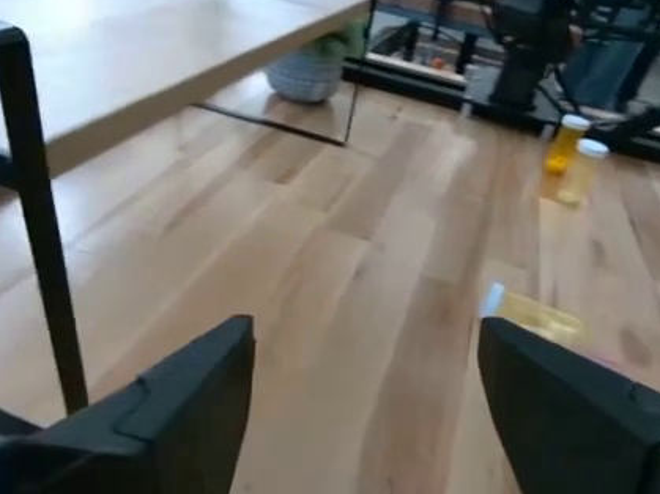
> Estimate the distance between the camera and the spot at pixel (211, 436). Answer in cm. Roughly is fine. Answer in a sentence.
The spot at pixel (211, 436) sits about 8 cm away.
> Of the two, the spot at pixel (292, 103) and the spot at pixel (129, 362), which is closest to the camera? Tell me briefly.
Going with the spot at pixel (129, 362).
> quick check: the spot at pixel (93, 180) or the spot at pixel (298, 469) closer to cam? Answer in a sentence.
The spot at pixel (298, 469) is closest.
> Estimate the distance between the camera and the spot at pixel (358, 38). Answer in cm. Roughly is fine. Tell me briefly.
Close to 58 cm.
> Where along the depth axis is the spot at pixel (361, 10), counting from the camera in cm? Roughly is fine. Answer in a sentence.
I'd estimate 44 cm.
